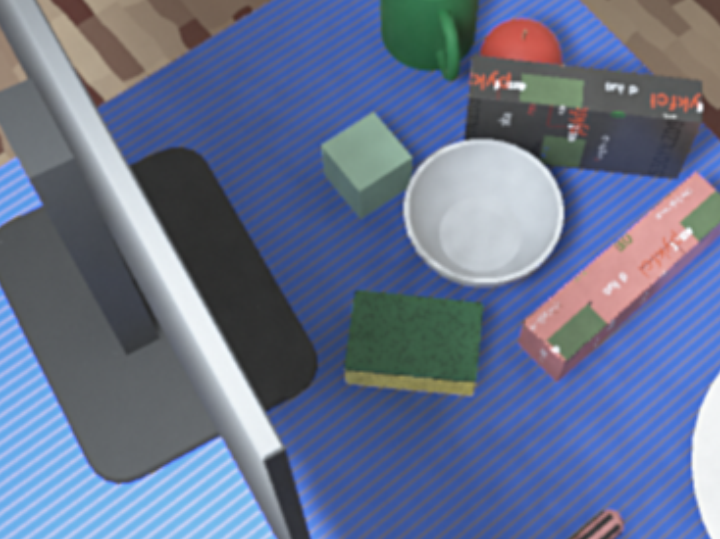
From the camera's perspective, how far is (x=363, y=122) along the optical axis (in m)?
0.963

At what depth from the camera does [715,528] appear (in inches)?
34.11

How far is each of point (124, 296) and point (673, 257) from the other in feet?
1.247

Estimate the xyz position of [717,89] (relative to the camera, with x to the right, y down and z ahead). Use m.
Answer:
(0.536, -0.273, 1.905)

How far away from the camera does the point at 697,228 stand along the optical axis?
3.038 ft

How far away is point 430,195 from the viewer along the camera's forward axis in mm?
969

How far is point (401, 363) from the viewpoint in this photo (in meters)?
0.902

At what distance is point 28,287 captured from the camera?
959mm

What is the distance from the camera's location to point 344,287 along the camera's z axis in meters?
0.963

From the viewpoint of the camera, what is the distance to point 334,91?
3.376 ft

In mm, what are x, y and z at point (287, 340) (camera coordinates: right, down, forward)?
(-51, 50, 937)

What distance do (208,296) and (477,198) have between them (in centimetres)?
21.2
